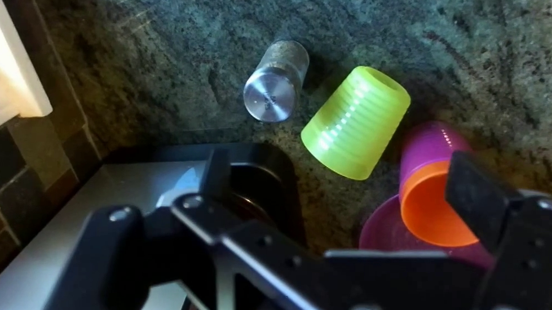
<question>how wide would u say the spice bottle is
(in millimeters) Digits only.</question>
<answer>41</answer>
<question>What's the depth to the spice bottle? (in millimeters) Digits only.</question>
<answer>316</answer>
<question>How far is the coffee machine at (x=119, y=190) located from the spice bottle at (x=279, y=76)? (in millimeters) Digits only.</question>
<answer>218</answer>
